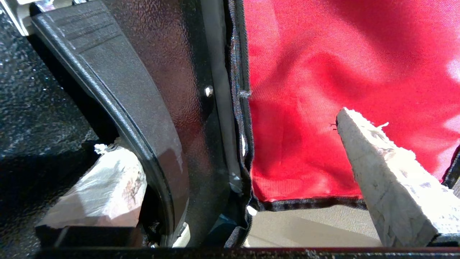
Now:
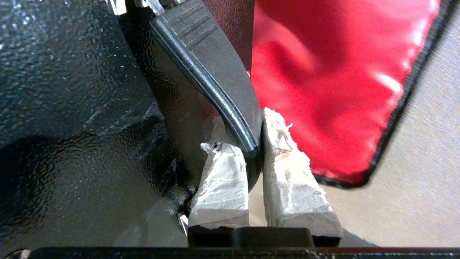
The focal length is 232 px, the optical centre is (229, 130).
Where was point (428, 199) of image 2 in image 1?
out of view
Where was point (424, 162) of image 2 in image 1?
out of view
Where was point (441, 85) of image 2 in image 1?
out of view
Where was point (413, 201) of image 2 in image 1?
out of view
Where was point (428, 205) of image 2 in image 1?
out of view
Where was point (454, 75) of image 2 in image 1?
out of view
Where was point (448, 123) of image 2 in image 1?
out of view
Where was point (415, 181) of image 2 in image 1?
out of view
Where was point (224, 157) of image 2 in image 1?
moved
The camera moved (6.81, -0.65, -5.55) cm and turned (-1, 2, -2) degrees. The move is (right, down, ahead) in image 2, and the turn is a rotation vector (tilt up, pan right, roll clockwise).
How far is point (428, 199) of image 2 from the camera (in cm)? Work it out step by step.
In image 1: out of view, so can't triangulate
Depth by eye: about 27.1 cm
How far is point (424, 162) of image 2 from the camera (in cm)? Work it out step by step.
In image 1: out of view, so can't triangulate
Depth by eye: about 24.4 cm
